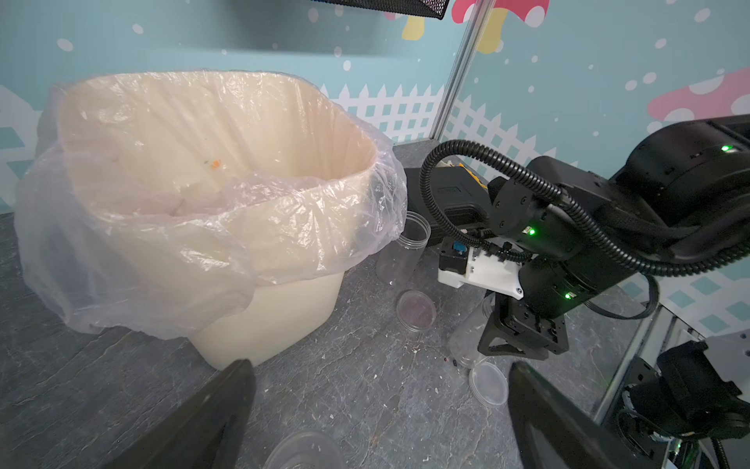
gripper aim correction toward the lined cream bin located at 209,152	0.20m to the left, 0.02m up.
